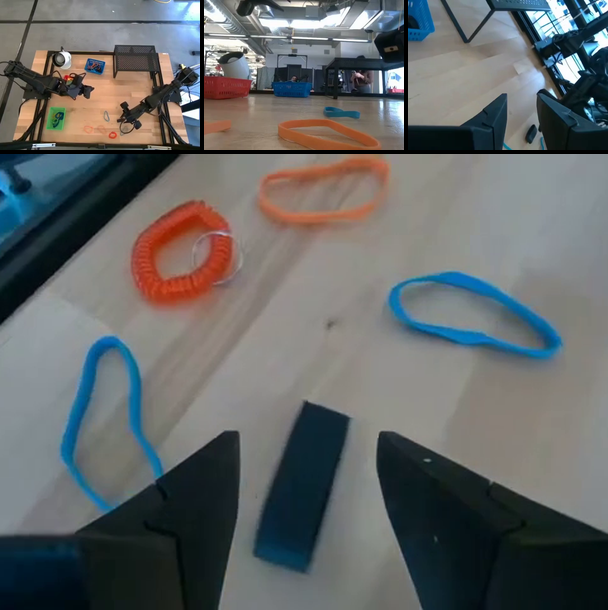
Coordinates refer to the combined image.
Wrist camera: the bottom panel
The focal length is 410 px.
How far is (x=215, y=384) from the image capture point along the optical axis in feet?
0.56

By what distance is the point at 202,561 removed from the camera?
0.07m

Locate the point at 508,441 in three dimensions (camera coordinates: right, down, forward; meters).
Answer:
(0.083, 0.024, 0.172)

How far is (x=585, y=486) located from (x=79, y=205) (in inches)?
10.23

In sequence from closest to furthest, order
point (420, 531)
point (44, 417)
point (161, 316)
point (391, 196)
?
point (420, 531)
point (44, 417)
point (161, 316)
point (391, 196)

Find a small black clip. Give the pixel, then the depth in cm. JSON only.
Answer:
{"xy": [302, 480], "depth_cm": 14.2}

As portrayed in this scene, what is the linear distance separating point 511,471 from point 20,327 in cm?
21.4

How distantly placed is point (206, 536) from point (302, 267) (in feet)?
0.50

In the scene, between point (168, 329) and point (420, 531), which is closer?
point (420, 531)

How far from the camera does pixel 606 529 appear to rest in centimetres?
16.2

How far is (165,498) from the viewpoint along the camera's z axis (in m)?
0.07

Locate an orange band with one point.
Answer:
(324, 190)

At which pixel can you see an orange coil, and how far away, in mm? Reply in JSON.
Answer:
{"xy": [182, 248], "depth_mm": 194}

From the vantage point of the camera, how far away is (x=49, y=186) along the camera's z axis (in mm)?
1045

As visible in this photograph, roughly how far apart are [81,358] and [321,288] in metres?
0.11

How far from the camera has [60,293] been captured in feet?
0.59

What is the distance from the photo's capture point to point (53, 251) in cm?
18.7

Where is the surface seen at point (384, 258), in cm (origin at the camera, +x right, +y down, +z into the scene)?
(3.9, -6.1, 20.4)

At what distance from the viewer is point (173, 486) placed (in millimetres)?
71

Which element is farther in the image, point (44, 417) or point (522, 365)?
point (522, 365)
